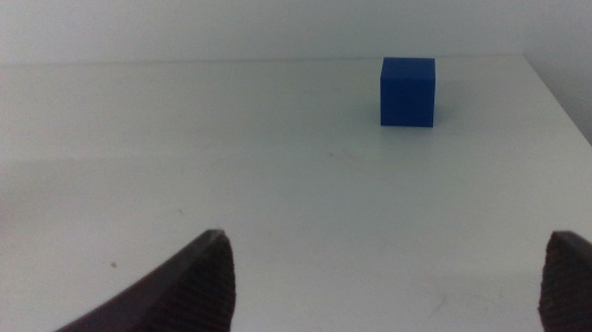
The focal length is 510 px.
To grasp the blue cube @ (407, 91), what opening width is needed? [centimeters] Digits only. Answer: 5.0
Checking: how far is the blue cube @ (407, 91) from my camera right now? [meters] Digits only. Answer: 0.469
